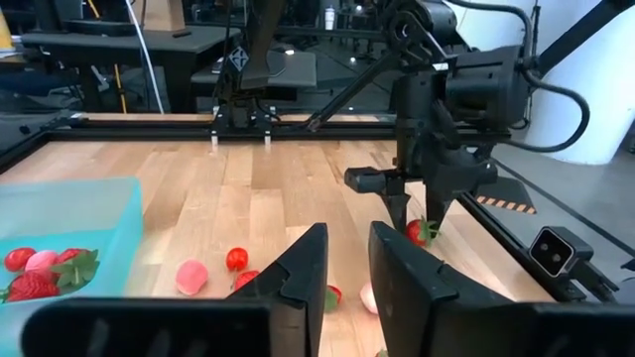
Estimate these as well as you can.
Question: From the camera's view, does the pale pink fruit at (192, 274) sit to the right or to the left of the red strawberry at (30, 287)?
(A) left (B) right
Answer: B

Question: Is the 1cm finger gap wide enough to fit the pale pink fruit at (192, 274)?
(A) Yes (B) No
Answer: B

